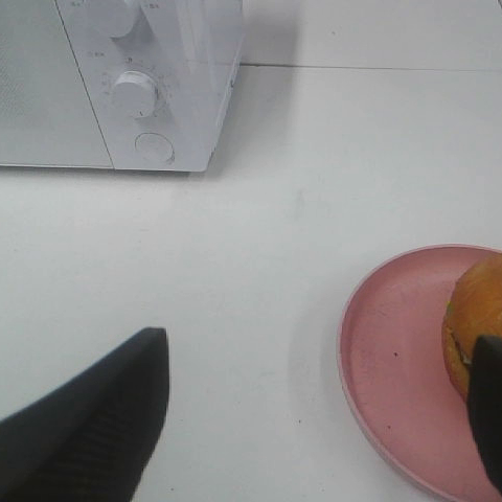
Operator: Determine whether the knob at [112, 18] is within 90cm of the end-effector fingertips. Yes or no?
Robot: yes
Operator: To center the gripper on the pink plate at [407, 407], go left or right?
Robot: Looks like right.
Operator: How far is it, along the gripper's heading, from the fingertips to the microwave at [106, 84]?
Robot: 14.7in in the pointing direction.
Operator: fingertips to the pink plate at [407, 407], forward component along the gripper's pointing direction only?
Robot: That'd be 7.6in.
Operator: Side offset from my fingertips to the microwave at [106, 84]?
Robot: 7.2in to the left, more or less.
